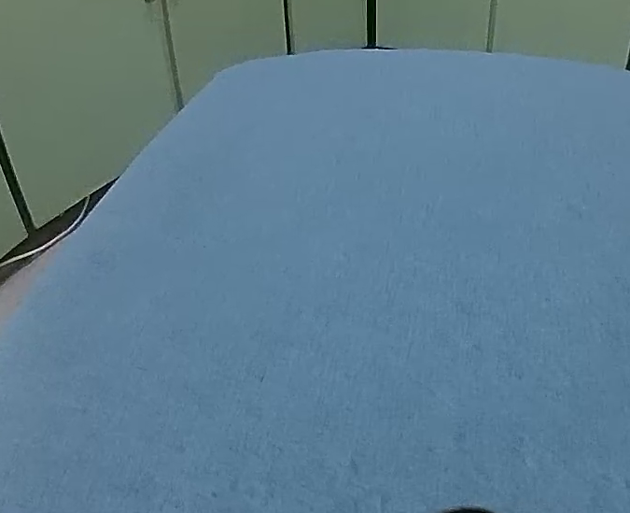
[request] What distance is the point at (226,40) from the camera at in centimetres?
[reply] The camera is 154.5 centimeters from the point at (226,40).
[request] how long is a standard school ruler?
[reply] About 30 cm
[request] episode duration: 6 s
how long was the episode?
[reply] 6 s
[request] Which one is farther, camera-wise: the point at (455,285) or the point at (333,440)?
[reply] The point at (455,285) is the farther one.
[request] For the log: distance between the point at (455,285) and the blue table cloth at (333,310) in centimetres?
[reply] About 4.2 centimeters.
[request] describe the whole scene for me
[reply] A wide blue cloth-like surface fills most of the view, with nothing lying in the middle of it. Pale green panels with dark gaps between them stand behind it, and a thin white cable runs along the left side. A small bit of something dark pokes in at the bottom edge.
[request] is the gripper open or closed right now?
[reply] Can't tell, the gripper's fingers aren't clearly in view.
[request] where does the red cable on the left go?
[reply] The cable on the left is white, not red, and it runs along the floor beside the blue surface.
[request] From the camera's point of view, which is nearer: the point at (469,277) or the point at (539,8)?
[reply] That would be the point at (469,277).
